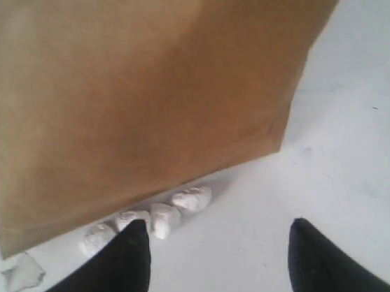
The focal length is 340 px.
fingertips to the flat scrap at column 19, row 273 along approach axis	7.2 cm
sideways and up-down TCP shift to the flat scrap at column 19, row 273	left: 12.0 cm and down: 7.1 cm
